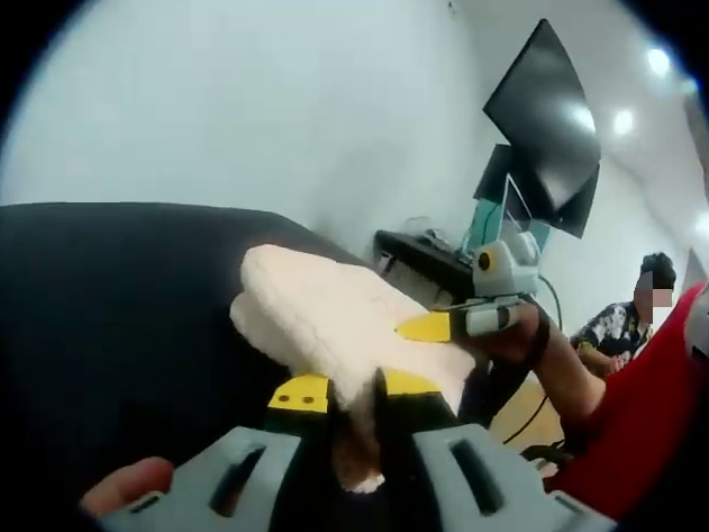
In this photo, of point column 421, row 330 and point column 525, row 162, the one closer to the camera is point column 421, row 330.
The distance between the lens and point column 250, row 239 is 0.422 m.
Along the camera's viewing axis, point column 405, row 180 is 1.171 m out.
Out of point column 376, row 252 and point column 262, row 205, closest to the camera is point column 262, row 205.
Taking depth into account, point column 405, row 180 and point column 376, row 252 are 0.427 m apart.
Going straight from point column 421, row 330 to point column 412, row 198 covers 1.231 m.
The camera depth at point column 412, row 198 is 1.314 m.
